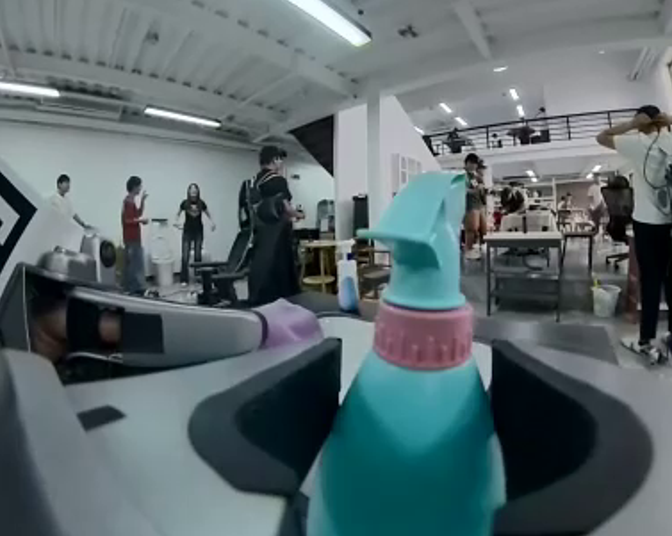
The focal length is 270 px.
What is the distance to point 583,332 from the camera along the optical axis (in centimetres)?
38.8

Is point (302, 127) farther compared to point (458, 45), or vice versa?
point (302, 127)

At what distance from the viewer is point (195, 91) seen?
3390 mm

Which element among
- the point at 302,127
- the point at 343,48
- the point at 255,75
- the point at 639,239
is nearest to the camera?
the point at 639,239

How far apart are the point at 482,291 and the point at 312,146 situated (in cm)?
397.6

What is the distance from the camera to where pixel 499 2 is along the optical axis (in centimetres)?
129.5

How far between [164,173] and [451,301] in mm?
5769

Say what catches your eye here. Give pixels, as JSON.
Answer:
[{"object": "bottle", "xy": [405, 469]}]

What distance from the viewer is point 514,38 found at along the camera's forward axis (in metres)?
1.654

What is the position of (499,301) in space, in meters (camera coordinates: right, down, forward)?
(1.690, 0.425, 2.527)

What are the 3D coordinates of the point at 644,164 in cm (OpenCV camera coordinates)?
(158.1, -46.7, 74.1)

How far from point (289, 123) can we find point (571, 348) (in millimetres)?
4866

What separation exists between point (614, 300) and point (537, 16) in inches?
108.67

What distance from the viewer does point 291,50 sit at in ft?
8.124

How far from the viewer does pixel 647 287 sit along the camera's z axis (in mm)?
969

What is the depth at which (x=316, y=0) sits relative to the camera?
140.0 cm

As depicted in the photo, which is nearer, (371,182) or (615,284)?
(615,284)

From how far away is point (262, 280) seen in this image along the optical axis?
1.626 meters
